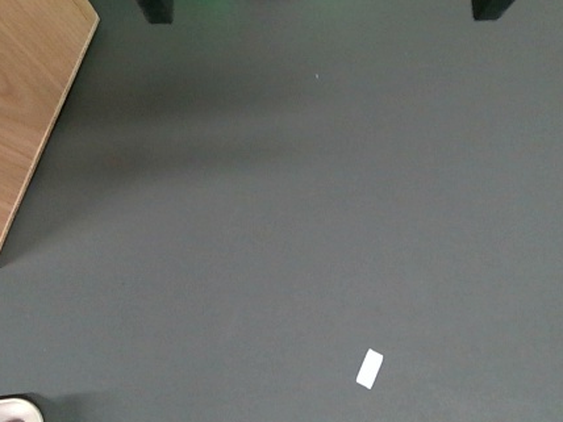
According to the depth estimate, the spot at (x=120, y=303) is 23.2in from the camera.
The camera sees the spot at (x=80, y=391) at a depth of 22.4in.
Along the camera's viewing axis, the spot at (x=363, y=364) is 22.1in out.
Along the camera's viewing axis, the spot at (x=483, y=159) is 23.9in out.
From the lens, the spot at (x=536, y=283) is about 22.5in away.
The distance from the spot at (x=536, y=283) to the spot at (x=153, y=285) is 17.0in.
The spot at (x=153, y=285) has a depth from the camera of 23.3in.
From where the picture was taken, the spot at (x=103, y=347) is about 22.8in away.
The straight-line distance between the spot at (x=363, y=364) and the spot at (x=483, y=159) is 11.0in.
